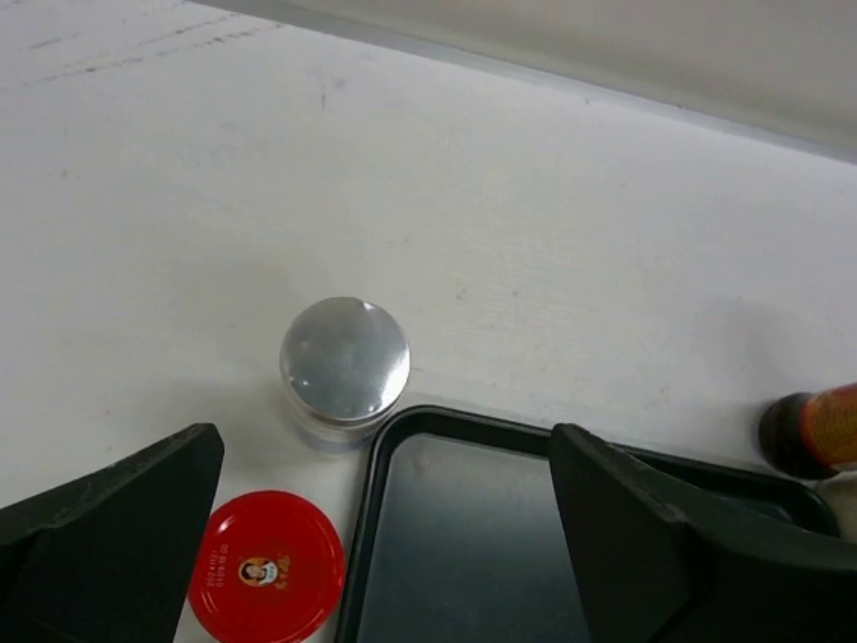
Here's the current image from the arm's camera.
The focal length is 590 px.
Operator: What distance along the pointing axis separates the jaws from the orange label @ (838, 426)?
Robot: 0.14 m forward.
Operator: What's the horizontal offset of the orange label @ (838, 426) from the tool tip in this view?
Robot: Best guess: 0.29 m right.
